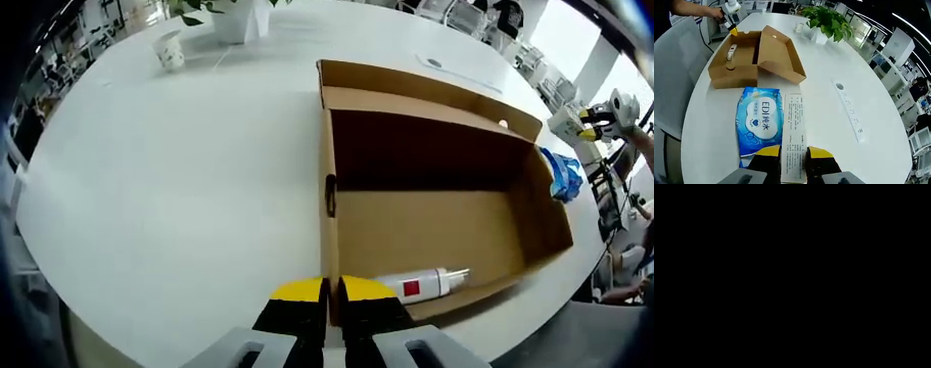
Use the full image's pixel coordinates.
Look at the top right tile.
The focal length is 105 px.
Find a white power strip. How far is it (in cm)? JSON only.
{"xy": [849, 111], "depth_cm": 36.1}
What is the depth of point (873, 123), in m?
0.360
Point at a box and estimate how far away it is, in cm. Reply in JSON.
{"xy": [749, 57], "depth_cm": 39.7}
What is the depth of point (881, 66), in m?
2.875
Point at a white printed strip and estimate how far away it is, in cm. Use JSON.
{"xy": [794, 128], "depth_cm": 11.5}
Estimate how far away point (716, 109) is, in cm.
23.7
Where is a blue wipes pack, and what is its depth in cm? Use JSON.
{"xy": [759, 121], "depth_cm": 22.3}
